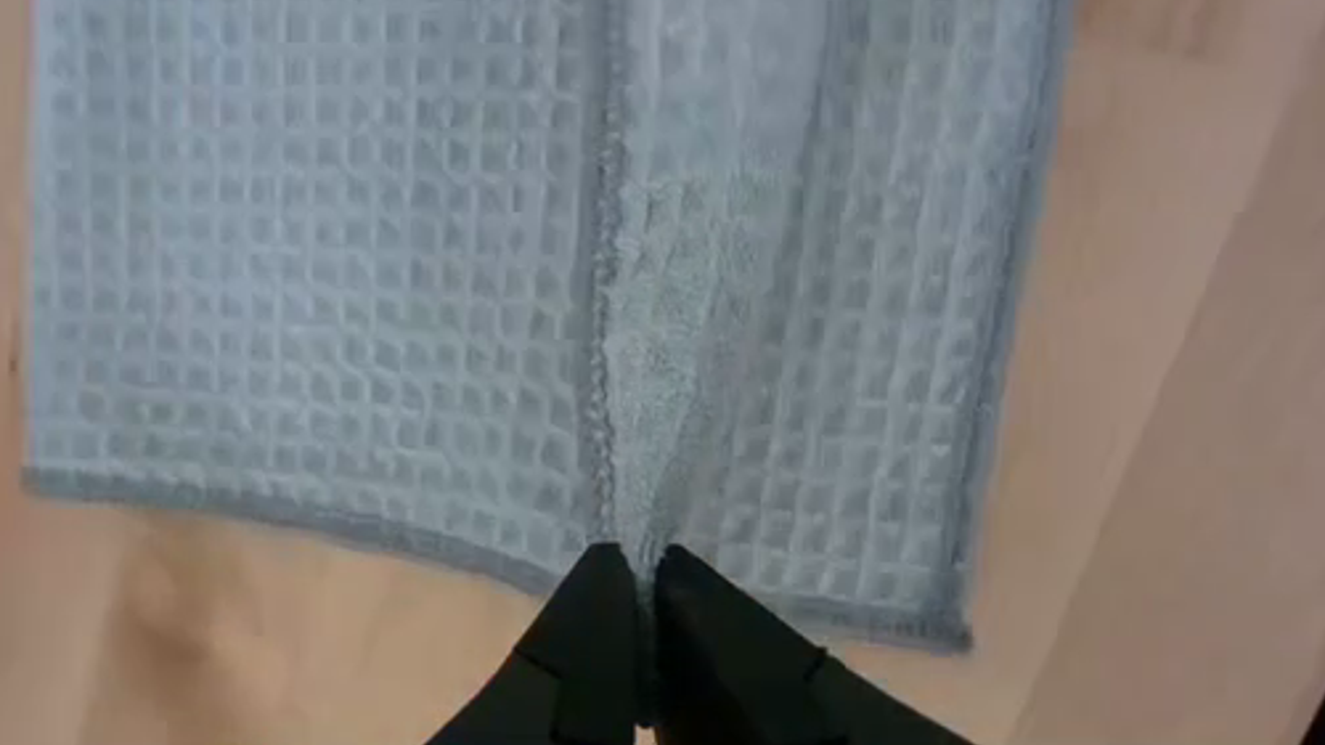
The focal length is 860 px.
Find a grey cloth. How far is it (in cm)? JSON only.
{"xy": [528, 239], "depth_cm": 15.6}
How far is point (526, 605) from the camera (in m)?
0.175
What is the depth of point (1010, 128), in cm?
14.4
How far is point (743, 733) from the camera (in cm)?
6.2
